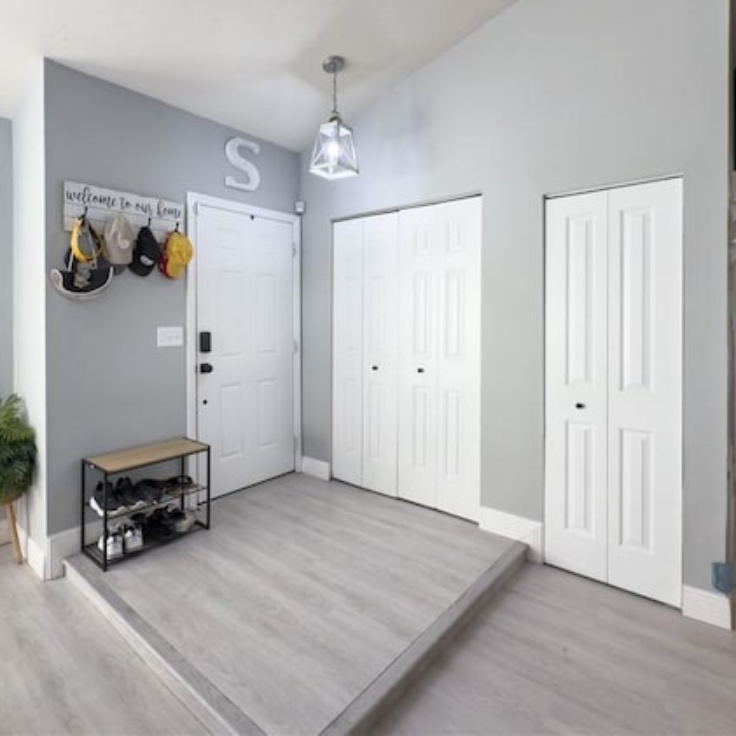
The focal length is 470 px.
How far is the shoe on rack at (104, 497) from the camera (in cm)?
262.3
